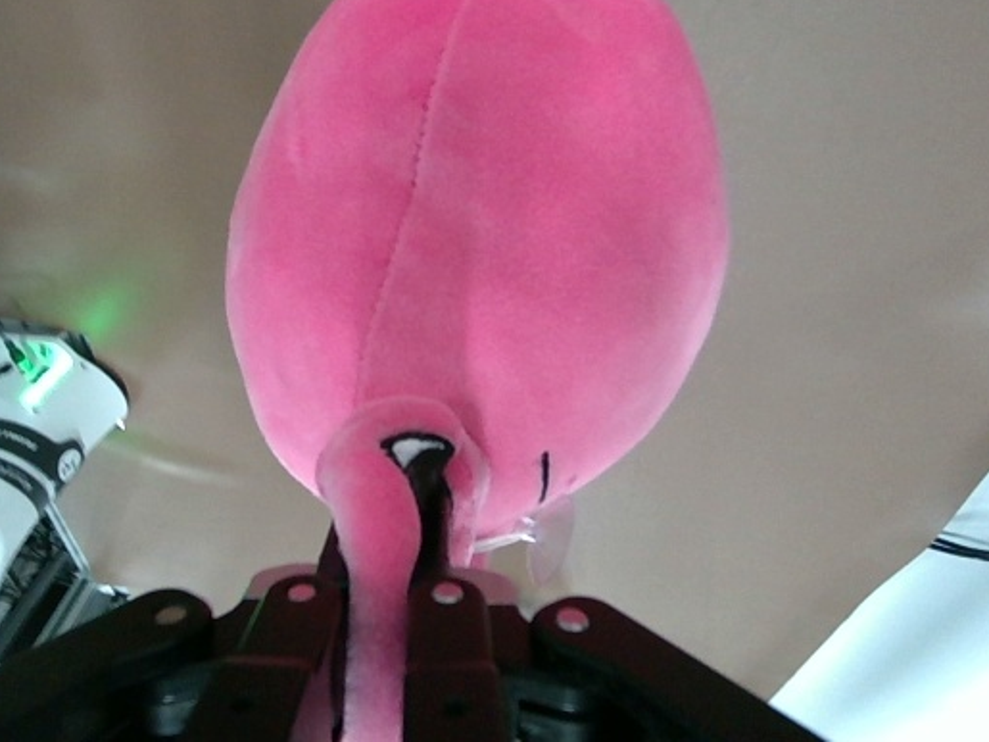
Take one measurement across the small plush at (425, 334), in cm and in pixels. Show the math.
Real span ≈ 12.2 cm
Endpoints: (246, 385), (724, 250)
Apparent span = √((724 − 246)² + (385 − 250)²) = 497 px
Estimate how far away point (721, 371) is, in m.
0.702
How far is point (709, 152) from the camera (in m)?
0.185
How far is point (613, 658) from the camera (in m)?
0.101
